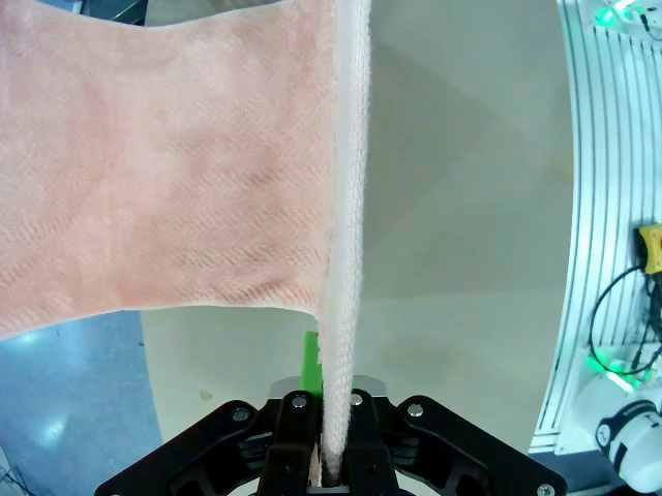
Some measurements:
How far does the camera sit from the spot at pixel 117,59? -> 40.8 centimeters.
Taking depth into account, what's the distance between the spot at pixel 479,196 and the spot at pixel 78,103? -> 51.2 centimeters.
what depth is the spot at pixel 262,44 at -> 42.7 centimeters.
Straight-line distance, the spot at pixel 262,44 to the spot at pixel 308,116? -> 12.5 centimeters.
